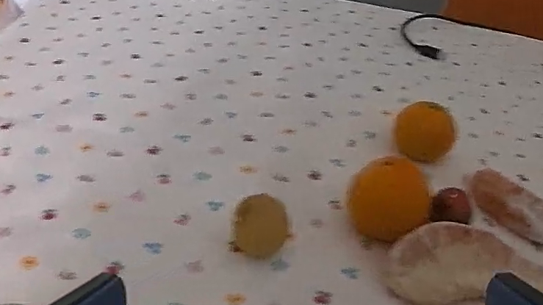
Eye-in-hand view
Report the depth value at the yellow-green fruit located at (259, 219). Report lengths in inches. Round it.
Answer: Approximately 9 in.
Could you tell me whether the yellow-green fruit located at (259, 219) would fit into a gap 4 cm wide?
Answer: yes
